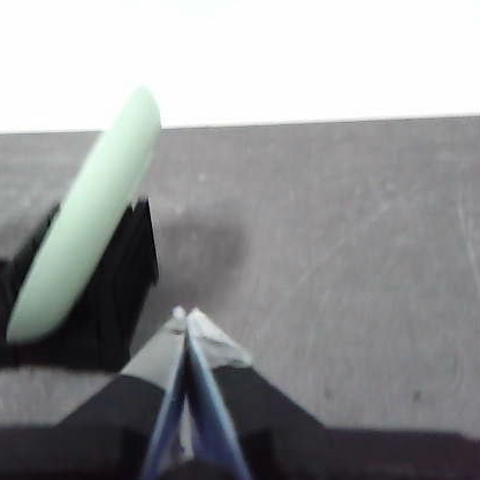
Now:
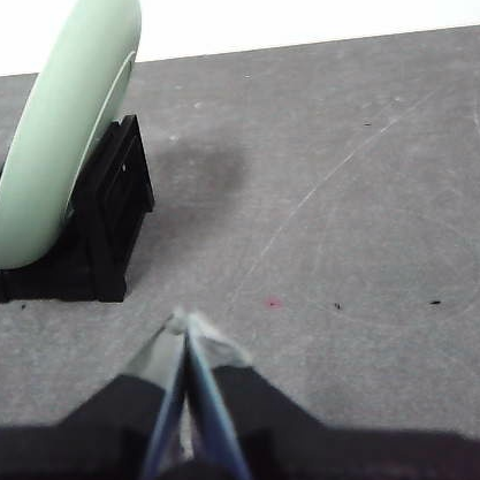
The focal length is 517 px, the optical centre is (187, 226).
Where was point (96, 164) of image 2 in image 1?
[111, 248]
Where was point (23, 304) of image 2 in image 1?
[32, 372]
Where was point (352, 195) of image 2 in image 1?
[344, 281]
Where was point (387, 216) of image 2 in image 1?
[375, 306]
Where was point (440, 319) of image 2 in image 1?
[420, 411]
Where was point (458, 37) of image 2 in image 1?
[447, 127]
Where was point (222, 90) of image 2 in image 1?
[226, 164]
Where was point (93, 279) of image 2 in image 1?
[101, 354]
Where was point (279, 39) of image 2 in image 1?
[280, 117]
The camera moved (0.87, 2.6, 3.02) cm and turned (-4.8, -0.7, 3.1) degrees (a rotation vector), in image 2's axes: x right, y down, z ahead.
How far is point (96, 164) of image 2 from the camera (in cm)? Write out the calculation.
Match in image 1: (111, 248)
Lens distortion: small
Without the rotation = (111, 248) rotated by (4.8, 0.7, -3.1) degrees = (118, 209)
Parallax in y = 209 - 164 = 45 px
Pixels from centre = 209 - 226 = -17 px
Depth = (focal length * move down - pixels from centre * move ahead) / parallax = (517 * 2.6 - (-17) * 3.02) / 45 = (1344.2 - (-51.34)) / 45 = 1395.54 / 45 = 31.0 cm
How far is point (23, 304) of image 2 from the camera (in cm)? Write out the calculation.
Match in image 1: (32, 372)
Lens distortion: small
Without the rotation = (32, 372) rotated by (4.8, 0.7, -3.1) degrees = (49, 334)
Parallax in y = 334 - 304 = 30 px
Pixels from centre = 334 - 226 = 108 px
Depth = (focal length * move down - pixels from centre * move ahead) / parallax = (517 * 2.6 - 108 * 3.02) / 30 = (1344.2 - 326.16) / 30 = 1018.04 / 30 = 33.9 cm
